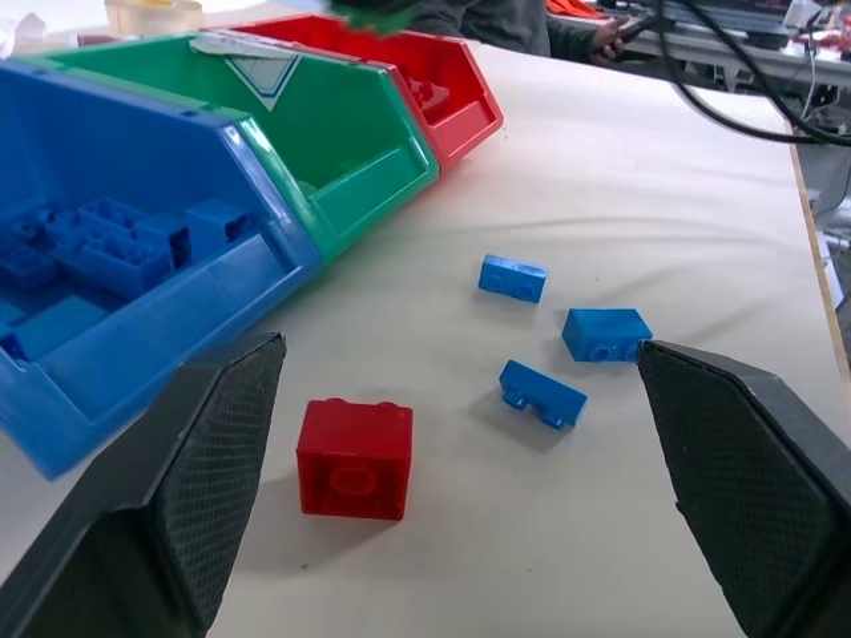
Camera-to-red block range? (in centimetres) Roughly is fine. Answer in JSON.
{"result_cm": 14}
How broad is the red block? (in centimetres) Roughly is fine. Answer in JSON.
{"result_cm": 3}
